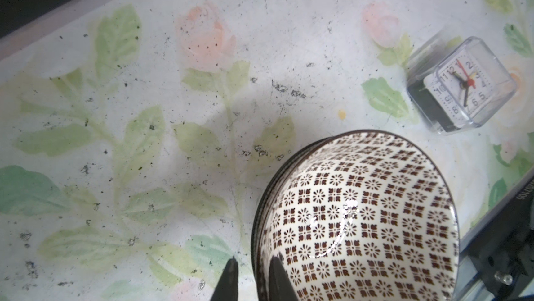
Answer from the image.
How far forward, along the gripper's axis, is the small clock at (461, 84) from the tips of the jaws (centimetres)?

~11.7cm

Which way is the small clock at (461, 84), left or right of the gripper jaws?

right

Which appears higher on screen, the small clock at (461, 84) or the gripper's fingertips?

the small clock at (461, 84)

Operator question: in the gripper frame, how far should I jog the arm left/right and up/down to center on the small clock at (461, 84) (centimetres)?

right: 17.7cm, up: 5.6cm

